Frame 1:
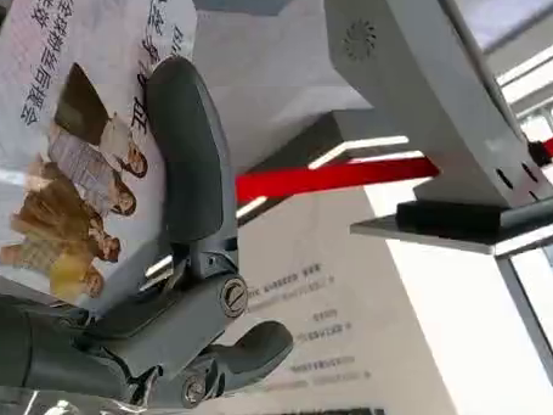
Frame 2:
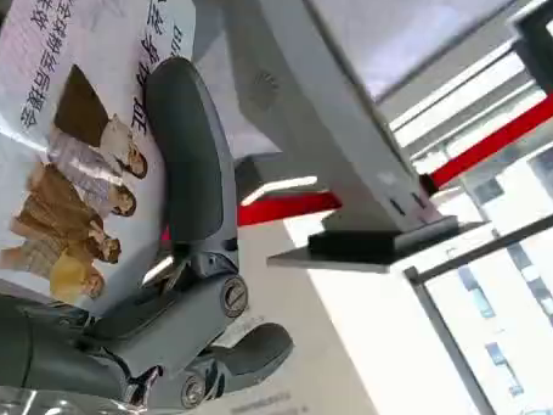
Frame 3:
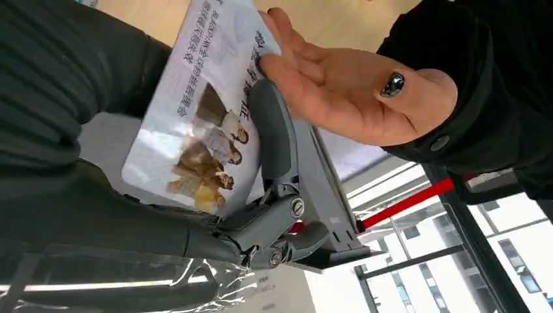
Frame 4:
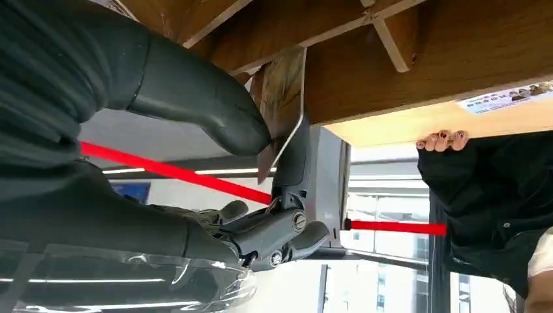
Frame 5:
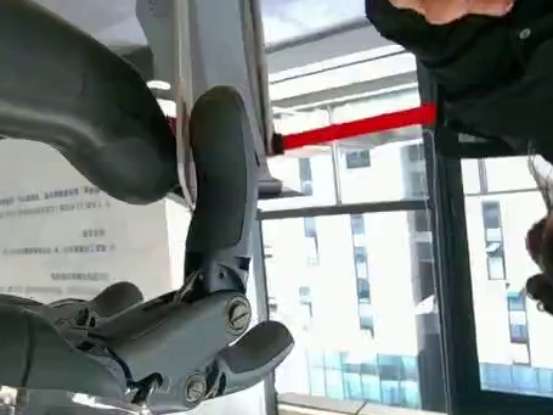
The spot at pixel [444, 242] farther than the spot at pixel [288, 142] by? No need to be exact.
1.6 m
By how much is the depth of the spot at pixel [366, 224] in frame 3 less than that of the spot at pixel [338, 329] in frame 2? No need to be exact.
1.7 m
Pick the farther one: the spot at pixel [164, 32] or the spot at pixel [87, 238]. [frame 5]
The spot at pixel [87, 238]
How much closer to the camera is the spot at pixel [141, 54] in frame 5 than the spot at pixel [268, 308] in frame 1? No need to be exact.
0.7 m
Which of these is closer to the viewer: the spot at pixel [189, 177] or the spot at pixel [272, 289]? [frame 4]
The spot at pixel [189, 177]
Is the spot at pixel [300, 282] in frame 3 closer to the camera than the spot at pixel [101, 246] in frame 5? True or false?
True
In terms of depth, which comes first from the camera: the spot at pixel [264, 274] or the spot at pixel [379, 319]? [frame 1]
The spot at pixel [379, 319]
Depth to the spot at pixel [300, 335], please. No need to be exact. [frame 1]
3.8 m
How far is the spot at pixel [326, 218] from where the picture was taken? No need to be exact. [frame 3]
1.2 m
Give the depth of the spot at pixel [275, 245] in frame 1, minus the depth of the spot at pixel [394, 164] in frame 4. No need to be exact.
0.5 m
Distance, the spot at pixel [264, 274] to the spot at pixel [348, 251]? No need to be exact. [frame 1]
0.9 m
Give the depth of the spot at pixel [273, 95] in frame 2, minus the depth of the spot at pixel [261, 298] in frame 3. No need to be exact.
-2.1 m
